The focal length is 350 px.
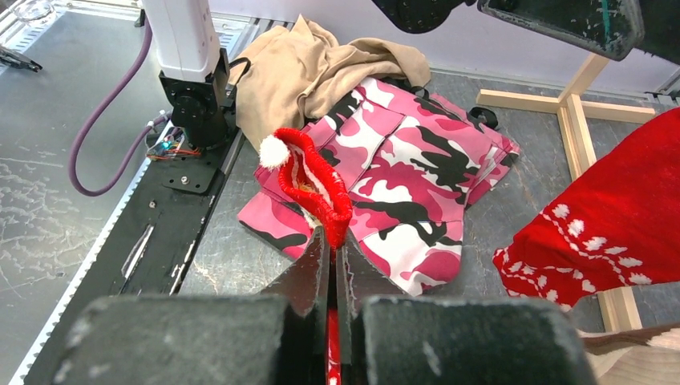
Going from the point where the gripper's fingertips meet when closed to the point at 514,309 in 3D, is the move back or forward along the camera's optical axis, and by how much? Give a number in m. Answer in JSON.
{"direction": "back", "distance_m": 0.116}

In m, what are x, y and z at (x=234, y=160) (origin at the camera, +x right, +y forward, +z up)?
(-0.156, 0.523, 0.050)

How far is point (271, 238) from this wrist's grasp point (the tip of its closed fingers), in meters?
0.30

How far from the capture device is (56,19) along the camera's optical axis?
689 mm

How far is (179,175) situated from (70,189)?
0.16 m

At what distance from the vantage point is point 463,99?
586mm

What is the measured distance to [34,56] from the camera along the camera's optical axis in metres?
0.63

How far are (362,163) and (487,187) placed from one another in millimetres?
184

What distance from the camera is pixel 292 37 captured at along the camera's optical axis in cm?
57.5

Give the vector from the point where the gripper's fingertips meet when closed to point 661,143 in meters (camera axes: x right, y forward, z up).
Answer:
(0.161, 0.021, 0.042)

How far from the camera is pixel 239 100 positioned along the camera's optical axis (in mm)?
532

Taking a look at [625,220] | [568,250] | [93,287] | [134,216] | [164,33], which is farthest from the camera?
[134,216]

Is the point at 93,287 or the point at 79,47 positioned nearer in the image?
the point at 93,287

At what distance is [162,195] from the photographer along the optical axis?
484 mm

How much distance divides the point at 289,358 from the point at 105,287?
478 mm

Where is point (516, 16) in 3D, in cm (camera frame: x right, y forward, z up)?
(9.8, 19.0, 9.8)

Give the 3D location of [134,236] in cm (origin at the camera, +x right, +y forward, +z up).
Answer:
(-26.8, 45.3, -5.6)

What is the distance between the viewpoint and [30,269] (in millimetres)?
430

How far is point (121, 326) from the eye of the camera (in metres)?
0.03

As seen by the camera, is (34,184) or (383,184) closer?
(383,184)

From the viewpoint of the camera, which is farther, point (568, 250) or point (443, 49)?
point (443, 49)

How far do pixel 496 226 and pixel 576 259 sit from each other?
0.25 m

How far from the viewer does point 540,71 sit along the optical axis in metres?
0.64

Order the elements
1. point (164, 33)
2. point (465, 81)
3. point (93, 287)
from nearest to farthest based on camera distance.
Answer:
1. point (164, 33)
2. point (93, 287)
3. point (465, 81)

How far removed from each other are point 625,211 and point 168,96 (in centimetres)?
45.0

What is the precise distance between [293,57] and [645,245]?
18.96 inches

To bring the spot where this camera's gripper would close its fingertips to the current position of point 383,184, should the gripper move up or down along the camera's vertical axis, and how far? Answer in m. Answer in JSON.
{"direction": "up", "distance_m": 0.029}
